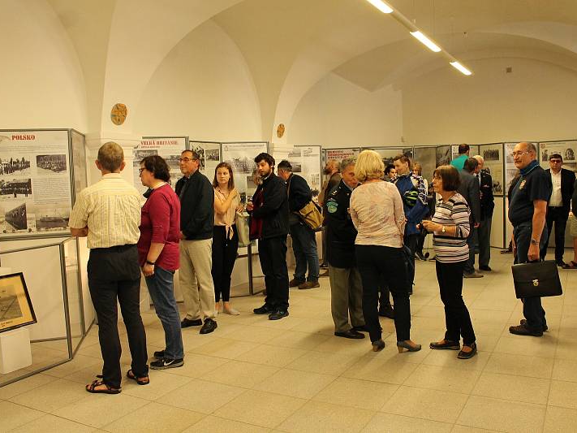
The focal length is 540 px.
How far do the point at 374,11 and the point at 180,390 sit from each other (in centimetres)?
603

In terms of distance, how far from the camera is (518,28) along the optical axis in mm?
9257

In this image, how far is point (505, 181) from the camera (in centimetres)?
973

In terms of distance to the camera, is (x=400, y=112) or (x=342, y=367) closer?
(x=342, y=367)

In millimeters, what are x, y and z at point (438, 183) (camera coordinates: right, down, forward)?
(1138, -252, 4116)

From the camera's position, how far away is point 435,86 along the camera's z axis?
11.8 m

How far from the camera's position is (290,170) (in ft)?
21.2

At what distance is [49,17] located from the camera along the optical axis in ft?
18.0

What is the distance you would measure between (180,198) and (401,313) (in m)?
2.20

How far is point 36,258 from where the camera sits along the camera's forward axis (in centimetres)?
453

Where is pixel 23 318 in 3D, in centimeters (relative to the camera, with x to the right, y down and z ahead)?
(-209, 80, 431)

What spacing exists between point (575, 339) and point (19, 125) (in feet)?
17.8

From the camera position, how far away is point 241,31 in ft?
25.0

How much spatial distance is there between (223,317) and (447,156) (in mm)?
6163

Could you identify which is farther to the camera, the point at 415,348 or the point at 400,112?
the point at 400,112

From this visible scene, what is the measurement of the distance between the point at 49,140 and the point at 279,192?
217 cm

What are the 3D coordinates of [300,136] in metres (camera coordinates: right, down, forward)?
(0.23, -1.52, 10.37)

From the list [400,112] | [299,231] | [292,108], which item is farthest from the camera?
[400,112]

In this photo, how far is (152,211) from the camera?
3879 mm

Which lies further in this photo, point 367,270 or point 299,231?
point 299,231

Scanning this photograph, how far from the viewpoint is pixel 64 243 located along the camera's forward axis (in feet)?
14.9

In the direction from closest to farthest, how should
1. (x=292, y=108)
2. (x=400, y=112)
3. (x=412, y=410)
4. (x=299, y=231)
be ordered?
(x=412, y=410) < (x=299, y=231) < (x=292, y=108) < (x=400, y=112)

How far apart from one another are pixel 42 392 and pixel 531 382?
336 cm
